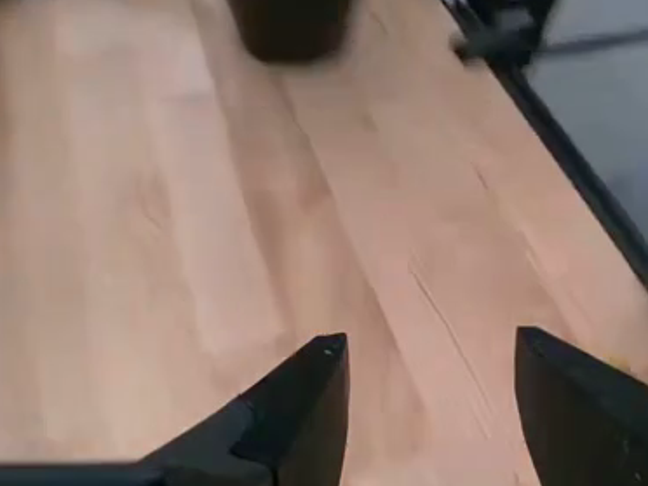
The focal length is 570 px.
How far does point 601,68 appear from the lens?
166.6 cm

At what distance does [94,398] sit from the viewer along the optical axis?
0.274m

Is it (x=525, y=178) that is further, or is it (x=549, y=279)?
(x=525, y=178)

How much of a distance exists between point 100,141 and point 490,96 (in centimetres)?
26.0

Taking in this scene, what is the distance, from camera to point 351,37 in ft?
1.401

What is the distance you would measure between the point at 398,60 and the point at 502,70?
0.078m

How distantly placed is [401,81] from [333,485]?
351mm

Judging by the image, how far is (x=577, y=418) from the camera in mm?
75

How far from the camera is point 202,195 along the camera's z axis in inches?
13.45

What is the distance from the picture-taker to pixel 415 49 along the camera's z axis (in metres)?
0.420

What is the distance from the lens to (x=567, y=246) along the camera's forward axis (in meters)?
0.319

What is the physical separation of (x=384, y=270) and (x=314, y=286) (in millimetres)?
39

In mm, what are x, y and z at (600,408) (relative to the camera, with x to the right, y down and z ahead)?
(36, 21, 69)

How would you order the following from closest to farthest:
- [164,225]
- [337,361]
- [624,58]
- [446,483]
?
[337,361]
[446,483]
[164,225]
[624,58]

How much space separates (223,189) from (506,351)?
7.36 inches

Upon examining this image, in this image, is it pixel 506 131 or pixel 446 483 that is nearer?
pixel 446 483

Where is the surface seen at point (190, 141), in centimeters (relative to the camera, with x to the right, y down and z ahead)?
(-8.2, -6.3, 36.6)

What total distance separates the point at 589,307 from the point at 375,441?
0.140m

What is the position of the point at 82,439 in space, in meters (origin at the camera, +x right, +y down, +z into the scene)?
(-0.108, 0.089, 0.263)

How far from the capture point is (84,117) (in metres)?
0.377

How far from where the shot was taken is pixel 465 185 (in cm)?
34.6

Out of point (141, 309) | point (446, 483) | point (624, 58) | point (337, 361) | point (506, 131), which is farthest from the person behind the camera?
point (624, 58)
